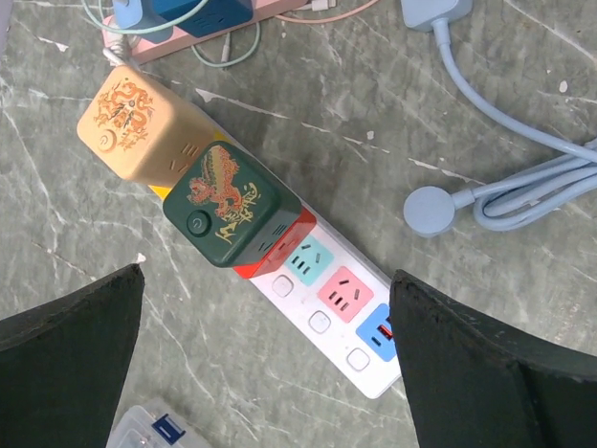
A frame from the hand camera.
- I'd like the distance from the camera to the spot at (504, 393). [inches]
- Approximately 2.9 inches
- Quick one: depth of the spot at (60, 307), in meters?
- Approximately 0.098 meters
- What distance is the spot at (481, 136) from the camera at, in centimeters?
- Approximately 32.5 centimeters
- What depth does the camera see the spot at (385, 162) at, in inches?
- Approximately 13.7 inches
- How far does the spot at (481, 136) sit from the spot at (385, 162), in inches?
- Approximately 3.0 inches
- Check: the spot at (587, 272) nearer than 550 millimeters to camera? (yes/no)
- Yes
